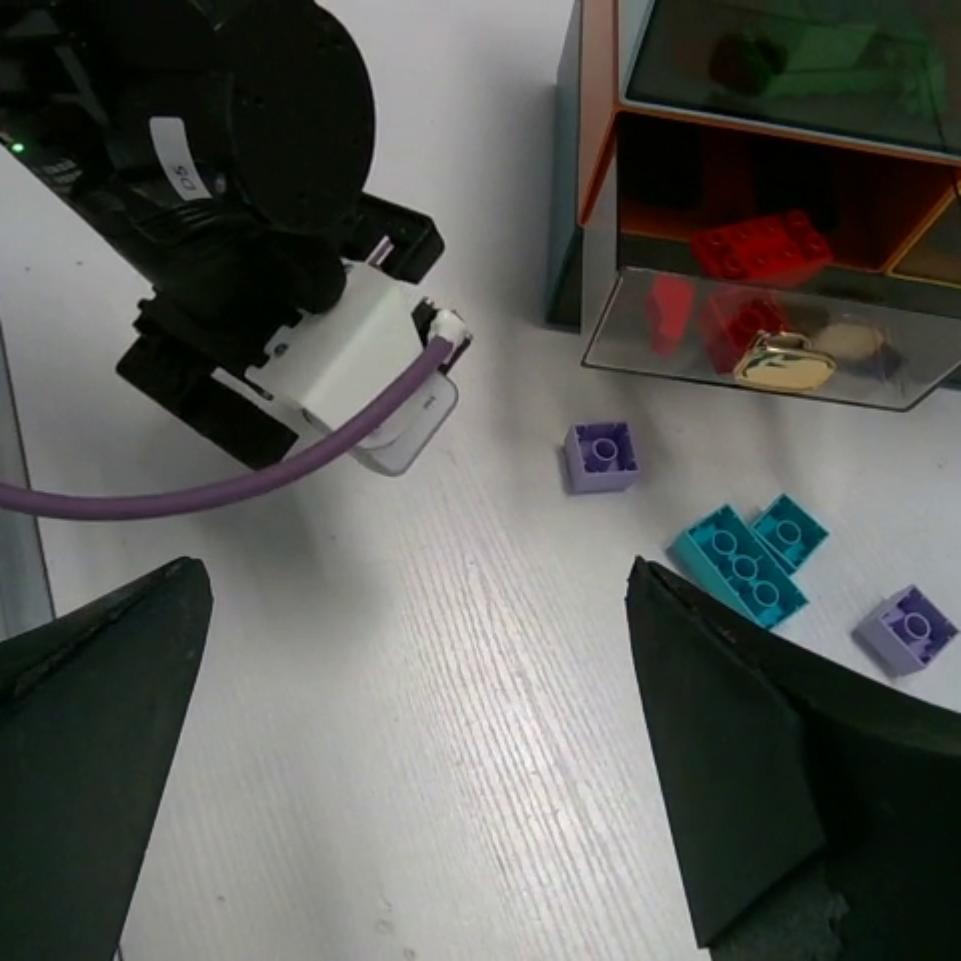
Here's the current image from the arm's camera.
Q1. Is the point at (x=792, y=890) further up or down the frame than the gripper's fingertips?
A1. down

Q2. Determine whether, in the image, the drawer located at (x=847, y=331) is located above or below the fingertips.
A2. above

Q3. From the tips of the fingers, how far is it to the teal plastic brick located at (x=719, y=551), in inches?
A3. 11

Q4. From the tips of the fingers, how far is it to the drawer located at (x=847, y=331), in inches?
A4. 10

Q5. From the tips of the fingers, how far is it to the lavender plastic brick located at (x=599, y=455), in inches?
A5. 11

